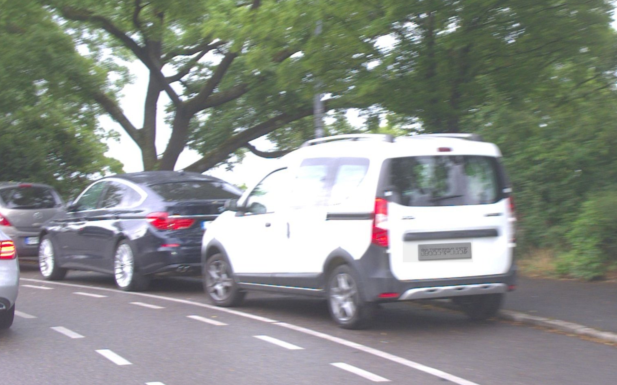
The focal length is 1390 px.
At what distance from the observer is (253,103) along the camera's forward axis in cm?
3494

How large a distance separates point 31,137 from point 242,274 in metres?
18.9

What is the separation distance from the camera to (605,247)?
15858mm

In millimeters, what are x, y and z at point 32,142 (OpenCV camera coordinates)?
(-6580, -1189, 33296)

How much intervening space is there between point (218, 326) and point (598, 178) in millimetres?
6508

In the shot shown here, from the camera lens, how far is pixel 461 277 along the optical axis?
1285 centimetres

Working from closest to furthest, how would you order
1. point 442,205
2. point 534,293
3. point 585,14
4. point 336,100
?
point 442,205, point 534,293, point 585,14, point 336,100

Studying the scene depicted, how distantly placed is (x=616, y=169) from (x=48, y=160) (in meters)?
16.7

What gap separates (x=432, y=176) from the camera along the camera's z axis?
12794 mm

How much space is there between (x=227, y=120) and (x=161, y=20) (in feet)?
14.1

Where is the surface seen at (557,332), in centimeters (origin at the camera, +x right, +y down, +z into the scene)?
(230, 128, 1283)

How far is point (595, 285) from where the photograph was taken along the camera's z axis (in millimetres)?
15954

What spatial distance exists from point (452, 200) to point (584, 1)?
1072 centimetres

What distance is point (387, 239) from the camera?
1222cm

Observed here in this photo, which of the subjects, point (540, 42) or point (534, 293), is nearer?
point (534, 293)

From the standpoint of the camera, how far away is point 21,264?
41.3 feet

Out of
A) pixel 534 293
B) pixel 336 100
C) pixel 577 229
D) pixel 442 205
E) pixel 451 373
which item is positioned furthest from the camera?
pixel 336 100

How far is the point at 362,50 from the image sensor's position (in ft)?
70.1

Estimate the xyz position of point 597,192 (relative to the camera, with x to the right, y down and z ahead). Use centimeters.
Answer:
(378, 0, 1816)

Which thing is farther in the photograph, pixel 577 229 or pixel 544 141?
pixel 544 141

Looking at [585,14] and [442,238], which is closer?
[442,238]

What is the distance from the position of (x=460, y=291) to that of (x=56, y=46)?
63.7 ft

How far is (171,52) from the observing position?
31.7m
